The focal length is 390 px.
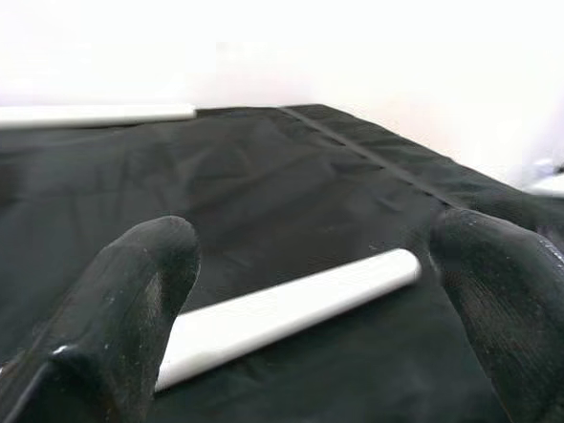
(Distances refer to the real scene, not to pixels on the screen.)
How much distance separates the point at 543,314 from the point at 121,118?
592 millimetres

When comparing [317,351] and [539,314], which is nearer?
[539,314]

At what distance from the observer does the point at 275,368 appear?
0.226m

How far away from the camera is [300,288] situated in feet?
0.833

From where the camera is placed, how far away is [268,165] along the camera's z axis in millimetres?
499

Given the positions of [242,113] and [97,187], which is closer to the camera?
[97,187]

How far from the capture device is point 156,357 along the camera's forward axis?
0.247 ft

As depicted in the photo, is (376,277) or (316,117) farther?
(316,117)

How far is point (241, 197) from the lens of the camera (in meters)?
0.416

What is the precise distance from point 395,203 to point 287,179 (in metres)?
0.127

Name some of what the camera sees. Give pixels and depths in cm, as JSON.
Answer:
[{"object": "leg", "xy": [287, 306], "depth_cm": 24.5}]

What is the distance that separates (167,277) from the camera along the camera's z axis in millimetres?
79

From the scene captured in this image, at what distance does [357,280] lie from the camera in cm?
27.1

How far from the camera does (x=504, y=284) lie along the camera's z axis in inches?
2.82

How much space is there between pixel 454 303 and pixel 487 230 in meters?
0.020

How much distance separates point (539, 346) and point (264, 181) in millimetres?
403

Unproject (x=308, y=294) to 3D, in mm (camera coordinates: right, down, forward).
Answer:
(17, 54, 254)

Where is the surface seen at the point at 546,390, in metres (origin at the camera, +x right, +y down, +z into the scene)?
(0.042, 0.029, 0.062)
